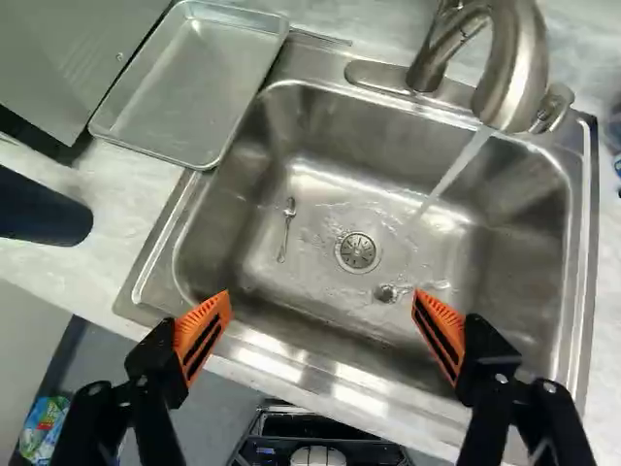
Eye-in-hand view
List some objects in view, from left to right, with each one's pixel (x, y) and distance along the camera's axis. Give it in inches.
- metal baking tray: [184, 97], 15.6 in
- metal spoon: [289, 212], 21.7 in
- stainless steel sink: [317, 243], 21.5 in
- metal faucet: [512, 94], 6.6 in

